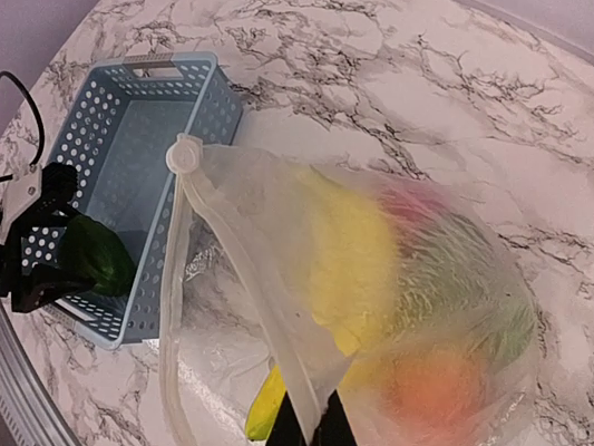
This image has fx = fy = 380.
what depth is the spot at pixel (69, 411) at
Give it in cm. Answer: 39.2 centimeters, roughly.
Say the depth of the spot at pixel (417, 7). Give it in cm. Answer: Approximately 38.6 centimeters.
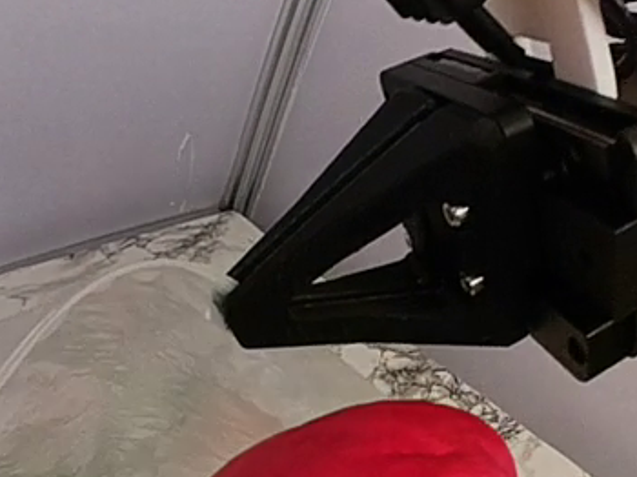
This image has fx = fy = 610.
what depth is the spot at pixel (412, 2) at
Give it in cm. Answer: 13.5 centimeters, roughly.
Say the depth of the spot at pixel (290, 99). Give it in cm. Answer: Approximately 72.6 centimeters.
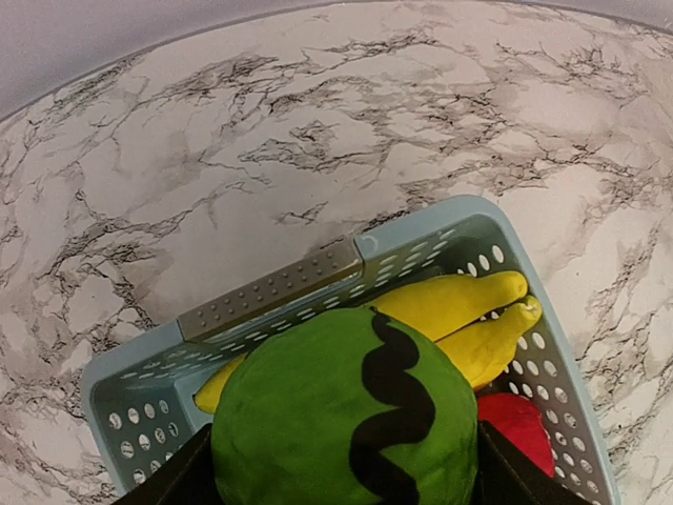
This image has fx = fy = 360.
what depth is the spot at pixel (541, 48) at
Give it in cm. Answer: 27.2 centimeters, roughly.
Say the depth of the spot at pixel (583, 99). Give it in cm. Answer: Approximately 25.8 centimeters.
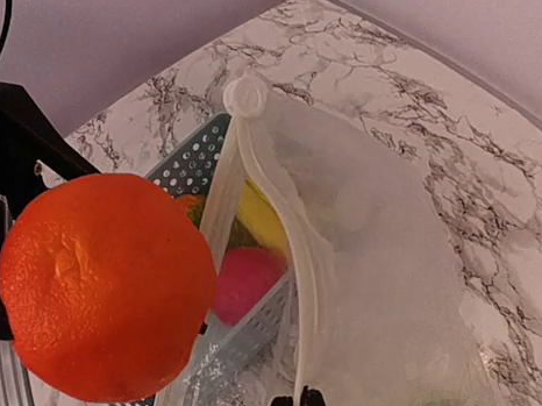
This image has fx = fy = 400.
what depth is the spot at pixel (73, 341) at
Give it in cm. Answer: 9.1 centimeters, roughly.
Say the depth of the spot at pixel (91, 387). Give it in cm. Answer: Approximately 9.7 centimeters.
